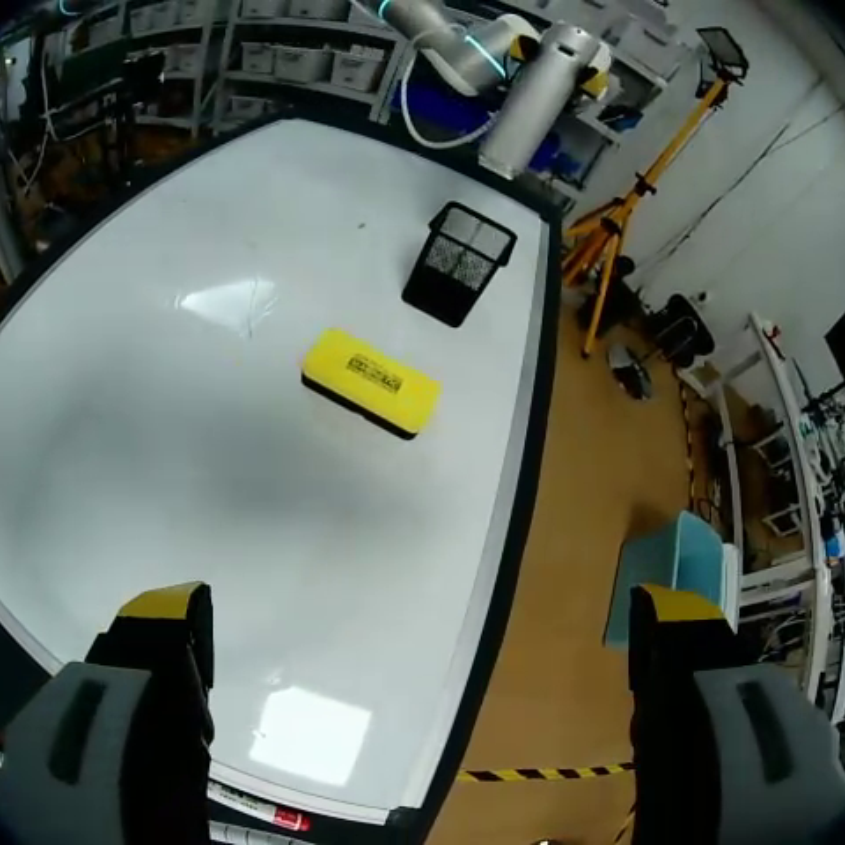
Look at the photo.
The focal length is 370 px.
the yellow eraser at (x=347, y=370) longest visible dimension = 11 cm
